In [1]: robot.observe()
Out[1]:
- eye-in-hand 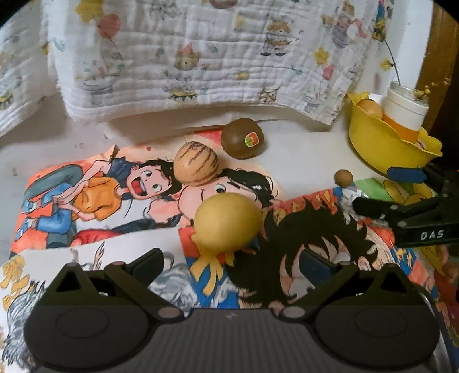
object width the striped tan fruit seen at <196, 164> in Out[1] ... 5.4 cm
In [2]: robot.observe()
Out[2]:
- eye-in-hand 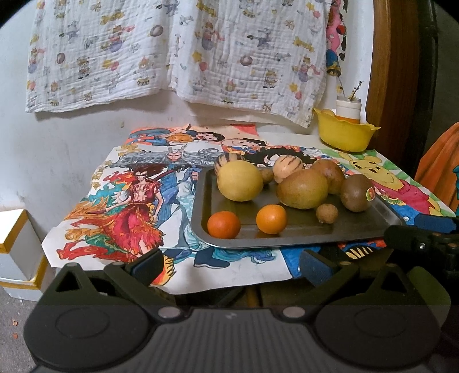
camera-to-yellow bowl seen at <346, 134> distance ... 51.8 cm
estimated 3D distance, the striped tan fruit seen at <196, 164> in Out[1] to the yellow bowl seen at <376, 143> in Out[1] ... 28.4 cm
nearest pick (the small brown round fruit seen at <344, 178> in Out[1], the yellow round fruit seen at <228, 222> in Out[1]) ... the yellow round fruit
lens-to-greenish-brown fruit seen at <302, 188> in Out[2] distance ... 26.1 cm
